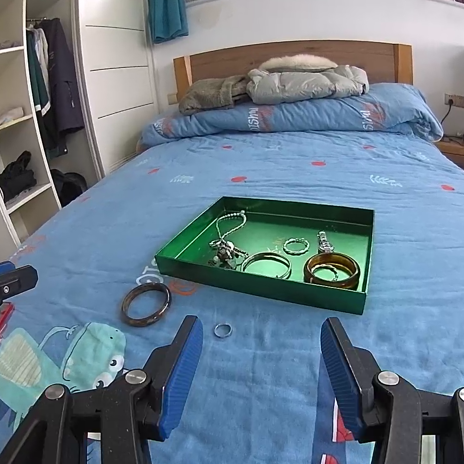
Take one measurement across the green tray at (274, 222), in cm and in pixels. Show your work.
Real size ≈ 30.6 cm
Opposite edges: (182, 230), (369, 263)
Apparent size = √((369 − 182)² + (263 − 230)²) = 190 px
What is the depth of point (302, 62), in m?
1.252
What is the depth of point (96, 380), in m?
0.268
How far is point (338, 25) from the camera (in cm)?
133.4
